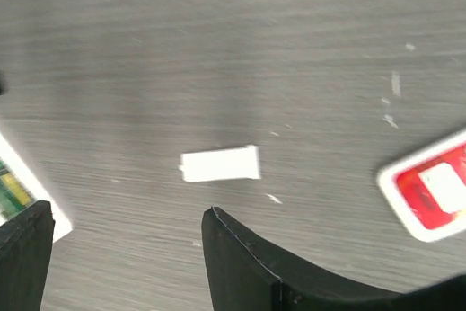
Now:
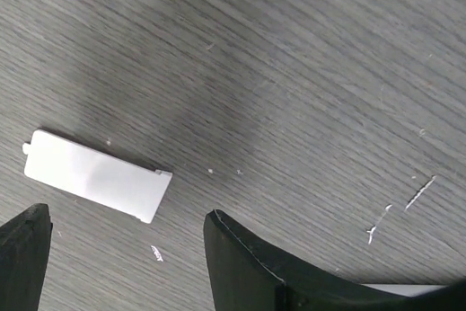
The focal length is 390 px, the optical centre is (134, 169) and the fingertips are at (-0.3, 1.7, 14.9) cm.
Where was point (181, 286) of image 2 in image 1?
[301, 216]
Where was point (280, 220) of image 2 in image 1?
[330, 141]
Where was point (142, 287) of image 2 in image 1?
[278, 228]
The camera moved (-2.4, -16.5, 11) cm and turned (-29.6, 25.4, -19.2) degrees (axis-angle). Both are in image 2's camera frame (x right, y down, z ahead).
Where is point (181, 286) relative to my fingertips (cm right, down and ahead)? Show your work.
In image 1: (301, 216)
Lens distortion: small
Corrected for the turn = (301, 216) rotated by (29.6, -25.4, 19.2) degrees = (132, 34)
Parallax in y = 34 - 286 = -252 px
Pixels from centre = 34 - 169 = -135 px
Depth = (focal length * move down - pixels from centre * move ahead) / parallax = (390 * (-16.5) - (-135) * 11) / (-252) = (-6435 - (-1485)) / (-252) = -4950 / (-252) = 19.6 cm
Right of the camera = (x - centre x) * depth / focal length = (181 - 134) * 19.6 / 390 = 2.4 cm
Down from the camera = (y - centre y) * depth / focal length = (286 - 169) * 19.6 / 390 = 5.9 cm
Offset = (right, down, depth) - fingertips = (2.4, 5.9, 19.6) - (-0.3, 1.7, 14.9) = (2.7, 4.2, 4.7) cm
If I closed now, would that point be between the fingertips? no
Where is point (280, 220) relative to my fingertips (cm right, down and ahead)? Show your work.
In image 1: (330, 141)
Lens distortion: small
Corrected for the turn = (330, 141) rotated by (29.6, -25.4, 19.2) degrees = (188, -27)
Parallax in y = -27 - 220 = -247 px
Pixels from centre = -27 - 169 = -196 px
Depth = (focal length * move down - pixels from centre * move ahead) / parallax = (390 * (-16.5) - (-196) * 11) / (-247) = (-6435 - (-2156)) / (-247) = -4279 / (-247) = 17.3 cm
Right of the camera = (x - centre x) * depth / focal length = (280 - 134) * 17.3 / 390 = 6.5 cm
Down from the camera = (y - centre y) * depth / focal length = (220 - 169) * 17.3 / 390 = 2.3 cm
Offset = (right, down, depth) - fingertips = (6.5, 2.3, 17.3) - (-0.3, 1.7, 14.9) = (6.8, 0.6, 2.4) cm
If I closed now, would that point be between the fingertips? no
